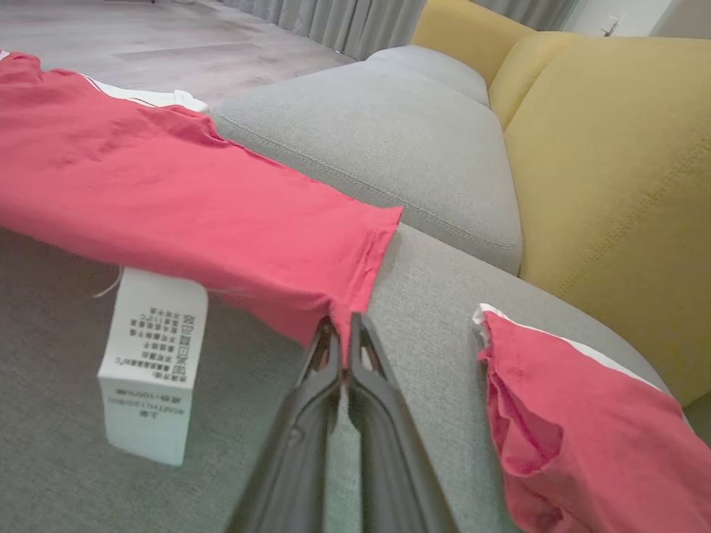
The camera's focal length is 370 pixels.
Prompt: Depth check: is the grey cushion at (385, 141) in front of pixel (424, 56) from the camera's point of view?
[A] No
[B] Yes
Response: B

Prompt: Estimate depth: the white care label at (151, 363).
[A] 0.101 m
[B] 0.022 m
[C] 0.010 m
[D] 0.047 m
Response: A

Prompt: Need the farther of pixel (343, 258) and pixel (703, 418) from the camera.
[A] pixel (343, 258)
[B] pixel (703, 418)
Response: B

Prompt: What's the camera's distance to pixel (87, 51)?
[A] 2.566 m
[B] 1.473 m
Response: B

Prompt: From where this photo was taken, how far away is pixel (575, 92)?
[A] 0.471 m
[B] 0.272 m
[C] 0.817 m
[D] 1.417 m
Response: C

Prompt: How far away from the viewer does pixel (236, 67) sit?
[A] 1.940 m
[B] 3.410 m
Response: A

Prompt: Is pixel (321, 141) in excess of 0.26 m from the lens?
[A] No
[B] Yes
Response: B

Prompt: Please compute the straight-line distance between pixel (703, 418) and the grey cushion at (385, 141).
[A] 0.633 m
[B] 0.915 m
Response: A

